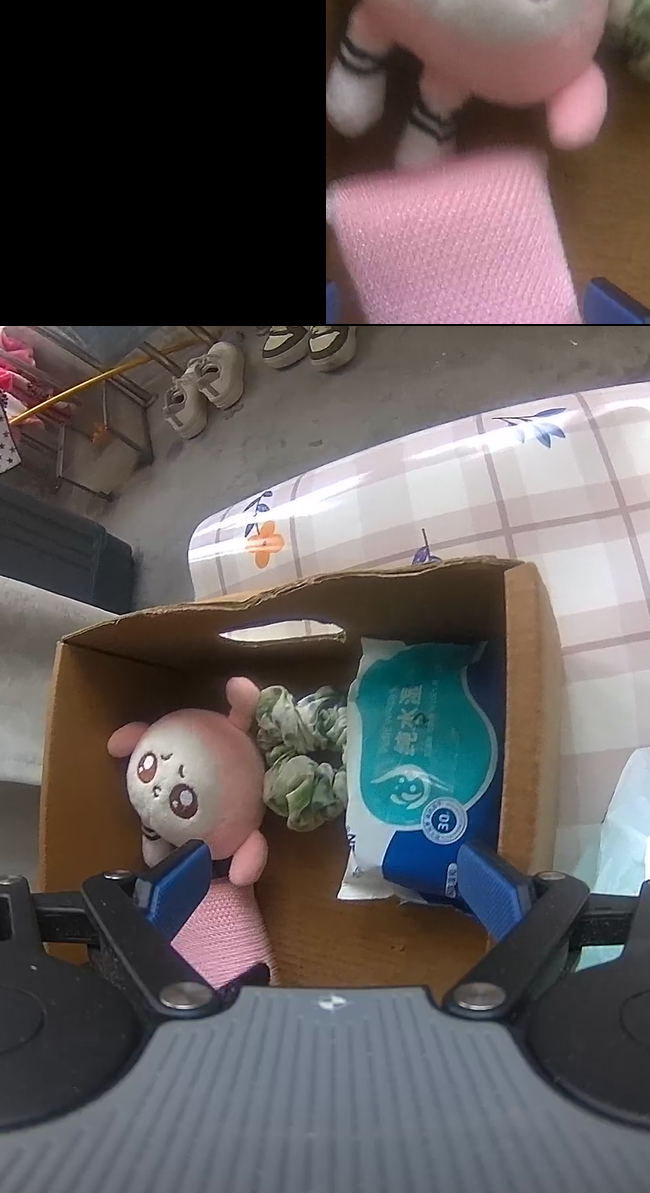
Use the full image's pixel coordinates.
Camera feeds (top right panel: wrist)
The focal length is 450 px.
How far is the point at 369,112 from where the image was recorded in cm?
17.7

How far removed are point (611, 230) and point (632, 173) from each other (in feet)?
0.086

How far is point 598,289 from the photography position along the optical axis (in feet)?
0.411

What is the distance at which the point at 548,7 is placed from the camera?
0.463 feet

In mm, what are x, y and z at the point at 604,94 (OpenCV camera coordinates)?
(44, -26, 167)

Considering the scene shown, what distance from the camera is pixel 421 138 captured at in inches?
7.07

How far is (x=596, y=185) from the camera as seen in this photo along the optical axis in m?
0.190

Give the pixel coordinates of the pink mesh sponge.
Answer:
[457,282]

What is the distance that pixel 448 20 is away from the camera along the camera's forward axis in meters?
0.144

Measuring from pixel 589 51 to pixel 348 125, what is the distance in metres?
0.097

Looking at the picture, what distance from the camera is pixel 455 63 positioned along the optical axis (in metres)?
0.157

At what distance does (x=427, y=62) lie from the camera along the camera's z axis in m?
0.166

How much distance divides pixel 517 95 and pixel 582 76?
0.083 feet

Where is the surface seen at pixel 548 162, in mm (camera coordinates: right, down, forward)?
(26, 0, 193)
